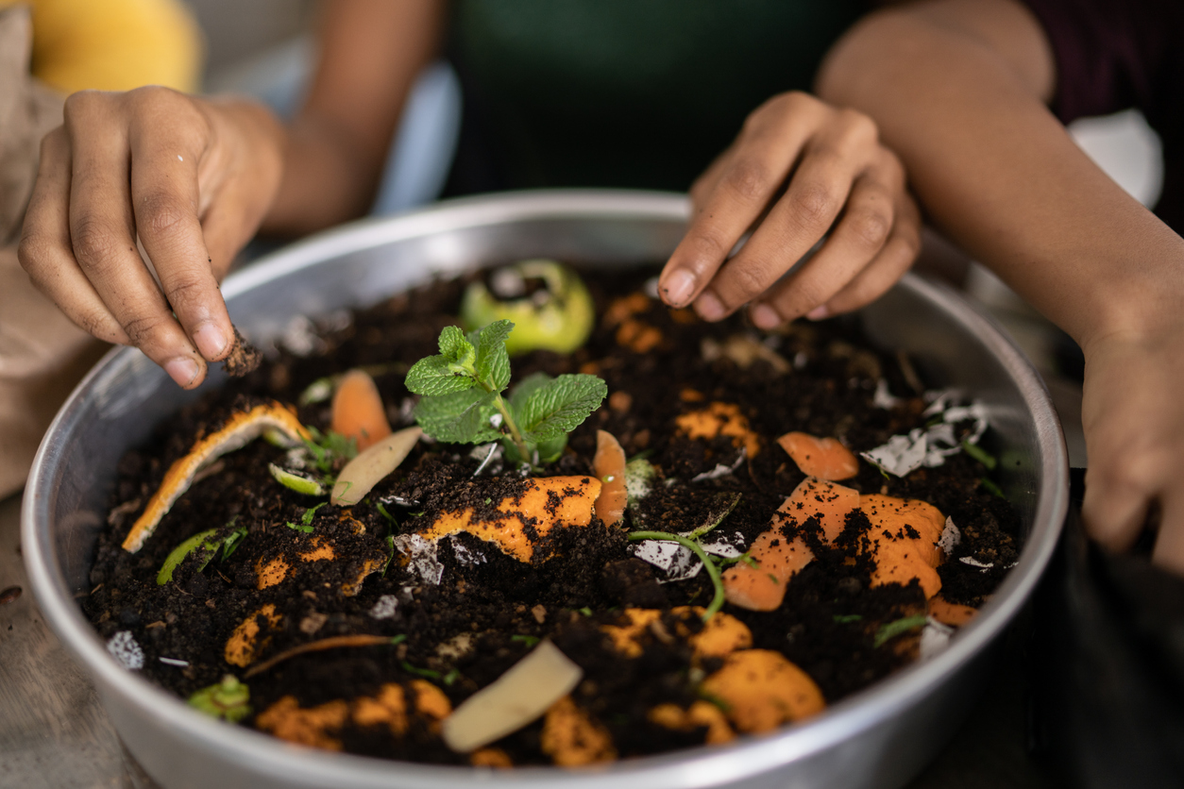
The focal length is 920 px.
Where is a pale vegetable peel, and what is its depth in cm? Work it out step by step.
Location: (512, 699)
Edges: (446, 743), (569, 661)
Size in pixels = √((569 − 446)² + (743 − 661)²) = 148 px
True size ≈ 4.4 cm
Distance = focal length × true size ÷ size in pixels = 920 × 4.4 ÷ 148 = 27.4 cm
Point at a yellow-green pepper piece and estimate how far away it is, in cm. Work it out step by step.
Location: (536, 310)
Edges: (461, 302), (595, 313)
Size in pixels = √((595 − 461)² + (313 − 302)²) = 134 px
True size ≈ 6.6 cm
Distance = focal length × true size ÷ size in pixels = 920 × 6.6 ÷ 134 = 45.3 cm
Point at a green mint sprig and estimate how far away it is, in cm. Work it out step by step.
Location: (483, 401)
Edges: (408, 373), (583, 420)
Size in pixels = √((583 − 408)² + (420 − 373)²) = 181 px
True size ≈ 6.7 cm
Distance = focal length × true size ÷ size in pixels = 920 × 6.7 ÷ 181 = 34.1 cm
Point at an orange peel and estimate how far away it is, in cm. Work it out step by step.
Location: (211, 453)
Edges: (124, 541), (289, 406)
Size in pixels = √((289 − 124)² + (541 − 406)²) = 213 px
True size ≈ 8.4 cm
Distance = focal length × true size ÷ size in pixels = 920 × 8.4 ÷ 213 = 36.3 cm
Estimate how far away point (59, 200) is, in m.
0.34
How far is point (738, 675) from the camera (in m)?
0.28
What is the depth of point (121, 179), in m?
0.34
